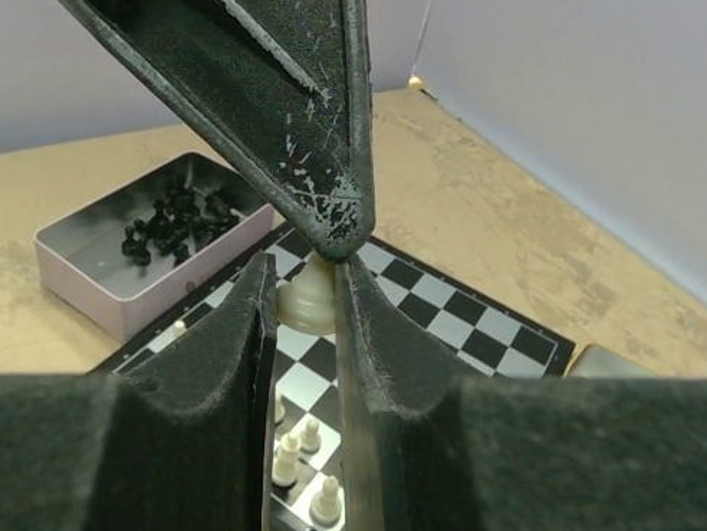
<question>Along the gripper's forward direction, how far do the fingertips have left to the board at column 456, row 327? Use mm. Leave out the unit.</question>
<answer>163</answer>
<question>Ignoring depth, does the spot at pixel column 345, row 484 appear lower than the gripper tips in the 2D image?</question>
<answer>yes</answer>
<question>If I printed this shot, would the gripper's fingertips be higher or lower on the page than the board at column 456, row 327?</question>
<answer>higher</answer>
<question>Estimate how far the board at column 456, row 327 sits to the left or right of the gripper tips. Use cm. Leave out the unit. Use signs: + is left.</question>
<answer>-12.2</answer>
